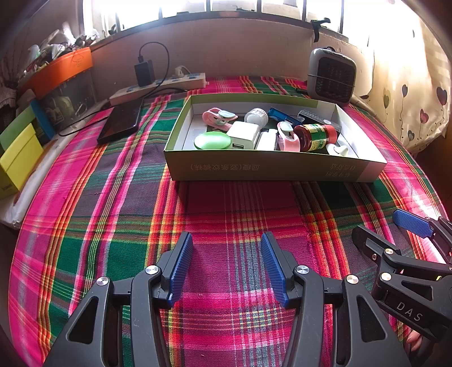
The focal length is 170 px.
Operator: Need to know how long the green disc is before moving on.
Robot: approx. 1.3 inches
Operator: From the camera's point of view, is the red-capped jar or the dark tablet farther away?
Robot: the dark tablet
Operator: Estimate how far the plugged charger at x=144, y=73 lies from the white charger at x=243, y=135 in the physical scene.
Robot: approx. 13.8 inches
Operator: how far away is the grey heater from the camera in this shot
Robot: approx. 10.4 inches
